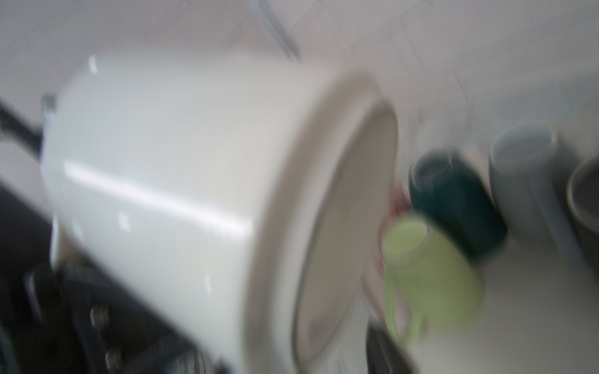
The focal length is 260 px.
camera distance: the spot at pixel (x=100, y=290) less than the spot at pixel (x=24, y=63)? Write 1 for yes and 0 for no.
1
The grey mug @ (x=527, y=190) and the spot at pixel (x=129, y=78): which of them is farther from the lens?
The grey mug @ (x=527, y=190).
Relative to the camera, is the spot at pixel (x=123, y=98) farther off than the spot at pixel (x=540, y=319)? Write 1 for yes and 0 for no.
0
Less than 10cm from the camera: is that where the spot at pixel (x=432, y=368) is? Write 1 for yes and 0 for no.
0
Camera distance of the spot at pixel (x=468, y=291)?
Roughly 25.6cm.
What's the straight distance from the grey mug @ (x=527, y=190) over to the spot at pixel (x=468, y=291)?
Roughly 10.7cm.
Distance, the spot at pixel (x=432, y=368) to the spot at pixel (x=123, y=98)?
Roughly 33.1cm.
